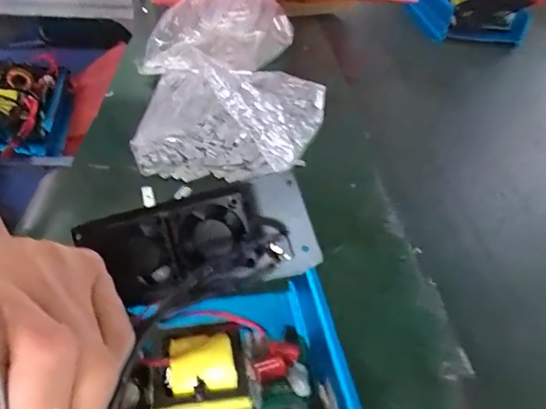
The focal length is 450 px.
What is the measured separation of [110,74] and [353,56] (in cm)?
46.5

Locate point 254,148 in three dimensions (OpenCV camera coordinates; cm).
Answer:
(-1.8, -5.2, 42.1)

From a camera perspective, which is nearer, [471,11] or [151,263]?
[151,263]

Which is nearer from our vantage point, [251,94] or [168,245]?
[168,245]

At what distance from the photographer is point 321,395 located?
218 mm

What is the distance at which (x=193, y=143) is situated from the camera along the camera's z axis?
42.9 cm

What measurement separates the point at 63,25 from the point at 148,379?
89.2 centimetres

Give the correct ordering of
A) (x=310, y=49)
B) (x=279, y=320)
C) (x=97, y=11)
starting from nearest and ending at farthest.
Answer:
(x=279, y=320)
(x=310, y=49)
(x=97, y=11)

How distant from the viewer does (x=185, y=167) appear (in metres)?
0.40

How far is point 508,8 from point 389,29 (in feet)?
0.57

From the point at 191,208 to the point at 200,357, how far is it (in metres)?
0.07

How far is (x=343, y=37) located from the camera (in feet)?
2.60

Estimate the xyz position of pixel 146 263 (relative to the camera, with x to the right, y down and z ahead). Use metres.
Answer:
(-0.070, 0.032, 0.245)

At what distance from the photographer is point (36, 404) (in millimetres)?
126

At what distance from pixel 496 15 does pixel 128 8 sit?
0.62 meters

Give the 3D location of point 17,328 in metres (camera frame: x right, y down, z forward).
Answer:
(-0.074, 0.036, 0.127)

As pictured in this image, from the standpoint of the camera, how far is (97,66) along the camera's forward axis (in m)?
0.87

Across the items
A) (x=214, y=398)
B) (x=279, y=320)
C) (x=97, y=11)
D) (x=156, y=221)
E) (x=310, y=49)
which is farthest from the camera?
(x=97, y=11)

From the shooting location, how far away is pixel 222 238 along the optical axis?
235 millimetres

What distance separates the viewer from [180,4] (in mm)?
527

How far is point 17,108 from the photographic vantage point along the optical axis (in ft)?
2.11

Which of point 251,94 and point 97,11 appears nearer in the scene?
point 251,94

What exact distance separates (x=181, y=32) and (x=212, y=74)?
19.9 centimetres
